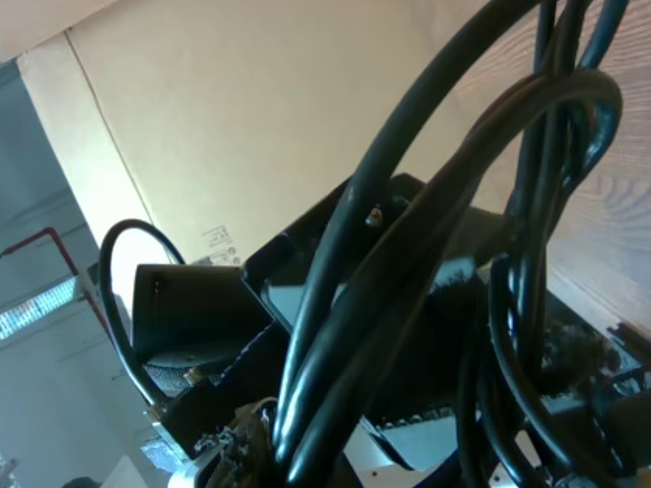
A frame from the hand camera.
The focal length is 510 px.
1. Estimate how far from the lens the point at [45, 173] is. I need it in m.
Around 3.254 m
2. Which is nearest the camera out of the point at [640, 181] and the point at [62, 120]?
The point at [640, 181]
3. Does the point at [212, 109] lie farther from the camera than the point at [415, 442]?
Yes
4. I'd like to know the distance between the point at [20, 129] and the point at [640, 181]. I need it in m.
Around 3.661 m
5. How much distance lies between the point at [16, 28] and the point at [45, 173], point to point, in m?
Around 2.773 m
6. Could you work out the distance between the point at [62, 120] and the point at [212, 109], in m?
Around 0.339 m
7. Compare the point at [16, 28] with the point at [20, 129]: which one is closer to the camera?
The point at [16, 28]
